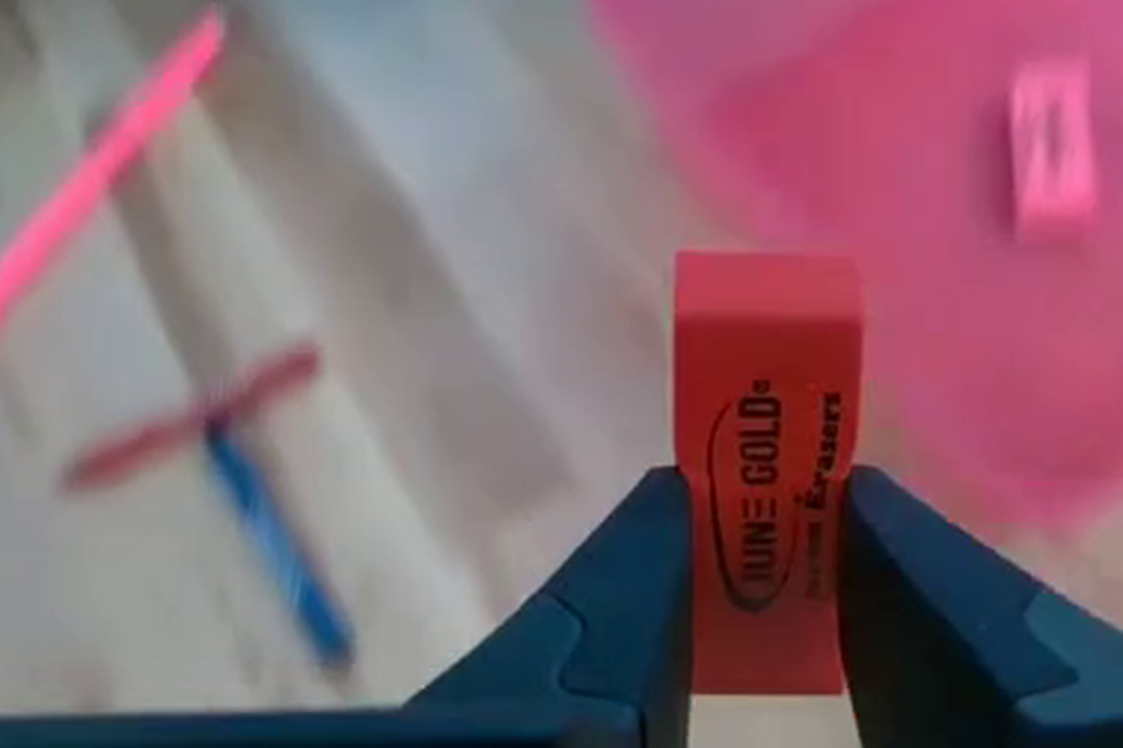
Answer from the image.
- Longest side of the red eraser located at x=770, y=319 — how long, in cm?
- 4.8 centimeters
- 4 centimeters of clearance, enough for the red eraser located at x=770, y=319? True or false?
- True
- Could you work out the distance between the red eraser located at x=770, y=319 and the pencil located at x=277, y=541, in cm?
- 22.7 centimeters
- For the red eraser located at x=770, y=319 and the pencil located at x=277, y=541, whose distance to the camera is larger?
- The pencil
